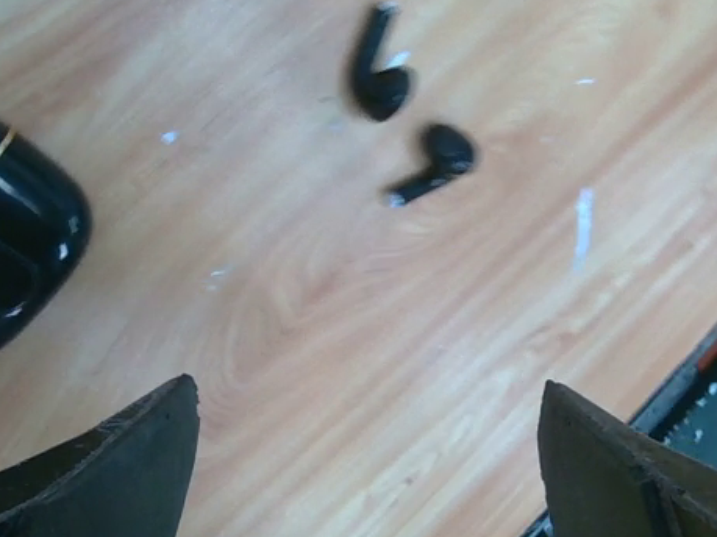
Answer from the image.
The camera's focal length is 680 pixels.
Roughly how far is the point at (210, 213) from the point at (133, 358) in the actual scene? [mm] Reply in plain English.
I get 46 millimeters.
Estimate depth: the point at (210, 213). [mm] Reply in plain English.
Looks like 189 millimeters.
I'd like to know which is nearer the camera: the point at (681, 209) or the point at (133, 358). Reply in plain English.
Looks like the point at (133, 358).
Are the camera and the point at (497, 522) less than 180 millimeters apart? Return a boolean.
False
Along the camera's optical axis, how much farther is the point at (664, 96) than the point at (241, 291)? [mm] Reply in plain English.
63 millimeters.
Can you tell how far the point at (616, 32) is from the camera? [mm] Reply in plain English.
Roughly 242 millimeters.
how far the point at (681, 209) from the point at (664, 96)
[mm] Reply in plain English.
That's roughly 54 millimeters.
